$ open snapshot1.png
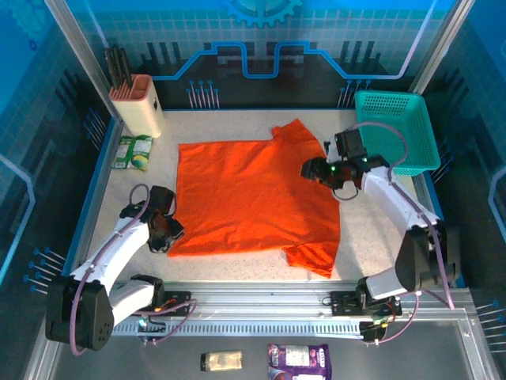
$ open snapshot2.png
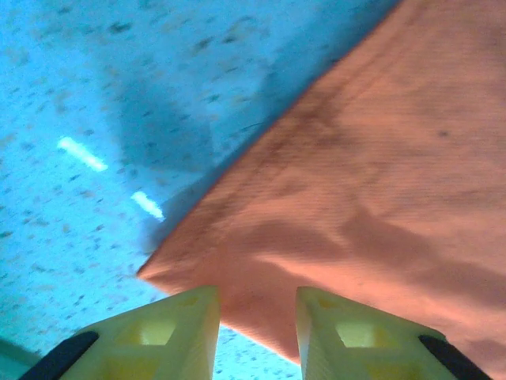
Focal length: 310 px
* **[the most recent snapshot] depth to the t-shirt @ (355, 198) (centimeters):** 13.0
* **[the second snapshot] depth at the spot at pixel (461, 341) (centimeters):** 17.4
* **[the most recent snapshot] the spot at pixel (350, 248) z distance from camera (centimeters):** 13.9
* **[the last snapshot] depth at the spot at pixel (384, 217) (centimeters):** 13.5
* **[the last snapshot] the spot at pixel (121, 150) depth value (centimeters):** 11.1
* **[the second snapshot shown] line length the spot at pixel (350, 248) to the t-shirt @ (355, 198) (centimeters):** 2.5
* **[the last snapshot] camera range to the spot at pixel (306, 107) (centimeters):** 11.0
